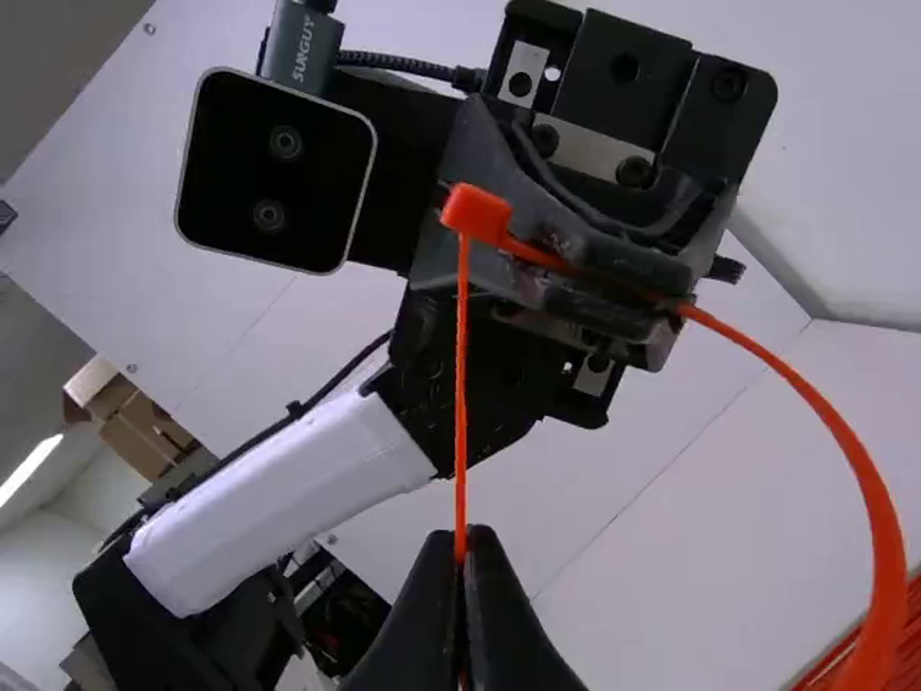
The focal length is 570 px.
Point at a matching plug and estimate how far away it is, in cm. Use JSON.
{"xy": [300, 26], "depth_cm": 13.3}
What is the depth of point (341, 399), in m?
0.262
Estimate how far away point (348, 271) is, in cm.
82.0
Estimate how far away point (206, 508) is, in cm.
28.4
